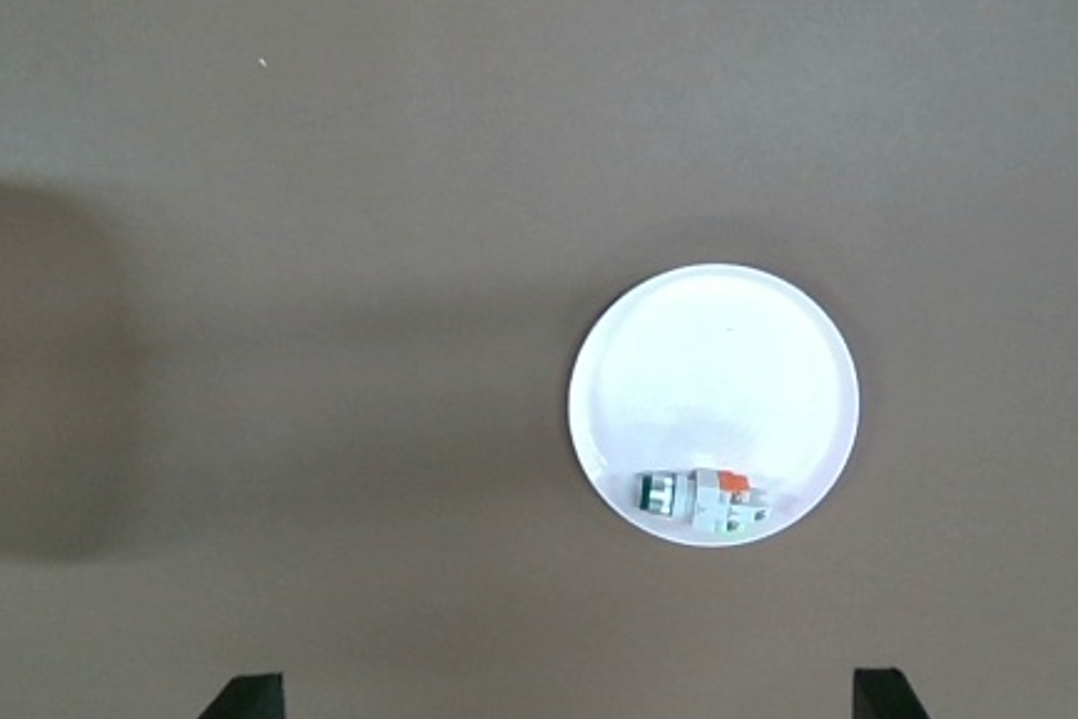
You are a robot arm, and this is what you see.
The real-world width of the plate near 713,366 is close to 18.5 cm.
